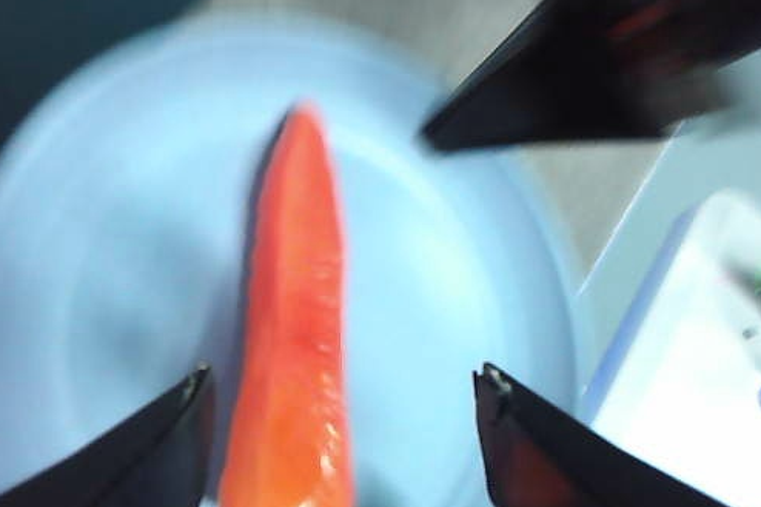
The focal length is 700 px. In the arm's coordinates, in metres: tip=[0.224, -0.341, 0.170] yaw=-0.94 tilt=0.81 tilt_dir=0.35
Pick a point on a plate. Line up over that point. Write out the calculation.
Plate: at (107, 276)
Spot straight below the gripper: (237, 471)
Gap right in the image ≈ -0.053 m
Gap up in the image ≈ 0.056 m
Image right, in the arm's axes = (cos(yaw), sin(yaw)) = (cos(-0.94), sin(-0.94)) = (0.590, -0.808)
Image up, in the arm's axes = (-sin(yaw), cos(yaw)) = (0.808, 0.590)
Move = gap right × image right + gap up × image up = -0.053 × (0.590, -0.808) + 0.056 × (0.808, 0.590) = (0.014, 0.076) m
New position = tip + move = (0.224, -0.341) + (0.014, 0.076) = (0.238, -0.265) m
Length of the move = √(0.014² + 0.076²) = 0.077 m
Lined up already (within 0.02 m)? 0.077 ≥ 0.02, so no
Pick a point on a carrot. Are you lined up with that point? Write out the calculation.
Carrot: at (290, 339)
Spot straight below the gripper: (237, 471)
Gap right in the image ≈ 0.004 m
Gap up in the image ≈ 0.032 m
Image right, in the arm's axes = (cos(yaw), sin(yaw)) = (cos(-0.94), sin(-0.94)) = (0.590, -0.808)
Image up, in the arm's axes = (-sin(yaw), cos(yaw)) = (0.808, 0.590)
Move = gap right × image right + gap up × image up = 0.004 × (0.590, -0.808) + 0.032 × (0.808, 0.590) = (0.028, 0.016) m
New position = tip + move = (0.224, -0.341) + (0.028, 0.016) = (0.252, -0.325) m
Length of the move = √(0.028² + 0.016²) = 0.032 m
Lined up (within 0.02 m)? 0.032 ≥ 0.02, so no
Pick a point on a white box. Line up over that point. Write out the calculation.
White box: at (707, 387)
Spot straight below the gripper: (237, 471)
Gap right in the image ≈ 0.235 m
Gap up in the image ≈ 0.049 m
Image right, in the arm's axes = (cos(yaw), sin(yaw)) = (cos(-0.94), sin(-0.94)) = (0.590, -0.808)
Image up, in the arm's axes = (-sin(yaw), cos(yaw)) = (0.808, 0.590)
Move = gap right × image right + gap up × image up = 0.235 × (0.590, -0.808) + 0.049 × (0.808, 0.590) = (0.178, -0.161) m
New position = tip + move = (0.224, -0.341) + (0.178, -0.161) = (0.402, -0.502) m
Length of the move = √(0.178² + (-0.161)²) = 0.240 m
Lined up already (within 0.02 m)? 0.240 ≥ 0.02, so no
